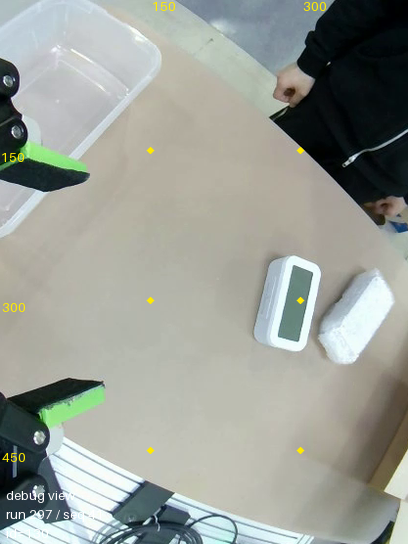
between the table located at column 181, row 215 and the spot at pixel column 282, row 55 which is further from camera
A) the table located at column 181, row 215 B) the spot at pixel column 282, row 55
B
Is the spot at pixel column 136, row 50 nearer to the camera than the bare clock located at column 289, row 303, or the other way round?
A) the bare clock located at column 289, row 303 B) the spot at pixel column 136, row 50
B
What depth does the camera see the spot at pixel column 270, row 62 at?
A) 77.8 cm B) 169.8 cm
B
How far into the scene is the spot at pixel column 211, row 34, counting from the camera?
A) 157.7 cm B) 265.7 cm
A
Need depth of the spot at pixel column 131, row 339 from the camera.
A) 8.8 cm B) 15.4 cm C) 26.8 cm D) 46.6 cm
D
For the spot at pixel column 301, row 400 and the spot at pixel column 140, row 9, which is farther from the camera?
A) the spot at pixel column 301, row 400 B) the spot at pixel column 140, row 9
B
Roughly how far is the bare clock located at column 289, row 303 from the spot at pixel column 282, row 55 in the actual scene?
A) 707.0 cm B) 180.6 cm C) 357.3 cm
B
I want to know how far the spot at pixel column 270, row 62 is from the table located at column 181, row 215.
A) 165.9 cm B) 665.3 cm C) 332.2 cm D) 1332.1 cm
A
